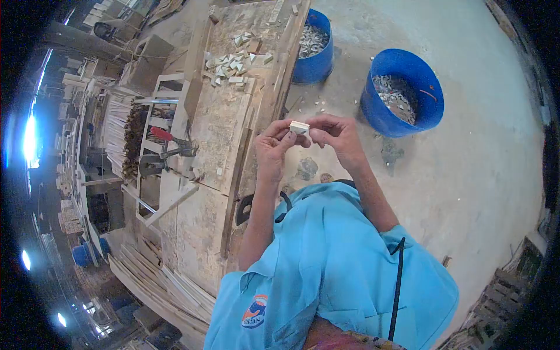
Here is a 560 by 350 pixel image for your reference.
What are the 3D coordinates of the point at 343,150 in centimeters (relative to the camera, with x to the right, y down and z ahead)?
(10.7, -3.2, 30.9)

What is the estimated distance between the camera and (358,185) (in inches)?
14.37

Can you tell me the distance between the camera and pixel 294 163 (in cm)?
154.4

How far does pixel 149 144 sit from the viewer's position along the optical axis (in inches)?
44.00

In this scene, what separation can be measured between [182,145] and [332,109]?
118.1 cm

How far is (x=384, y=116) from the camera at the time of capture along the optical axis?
52.08 inches

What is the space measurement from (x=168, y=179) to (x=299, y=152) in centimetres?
111.3

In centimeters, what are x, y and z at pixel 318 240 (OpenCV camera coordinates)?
(6.0, 12.9, 29.7)

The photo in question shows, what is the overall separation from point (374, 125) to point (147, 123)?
6.206 ft

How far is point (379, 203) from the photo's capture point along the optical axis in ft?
1.148

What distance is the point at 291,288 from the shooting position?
8.58 inches

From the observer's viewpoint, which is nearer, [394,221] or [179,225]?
[394,221]

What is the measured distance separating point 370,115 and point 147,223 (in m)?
1.872

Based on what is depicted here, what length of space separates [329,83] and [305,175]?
2.853 ft

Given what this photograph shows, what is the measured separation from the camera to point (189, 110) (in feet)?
2.292

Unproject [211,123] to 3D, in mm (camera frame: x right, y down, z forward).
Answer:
(-311, -194, 712)

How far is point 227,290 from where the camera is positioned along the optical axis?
305 mm

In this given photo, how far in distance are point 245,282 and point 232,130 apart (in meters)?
0.565

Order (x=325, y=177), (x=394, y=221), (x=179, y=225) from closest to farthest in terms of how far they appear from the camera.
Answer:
(x=394, y=221)
(x=179, y=225)
(x=325, y=177)

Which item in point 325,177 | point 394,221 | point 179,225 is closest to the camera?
point 394,221

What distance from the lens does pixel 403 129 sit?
1301mm

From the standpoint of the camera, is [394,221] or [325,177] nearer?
[394,221]
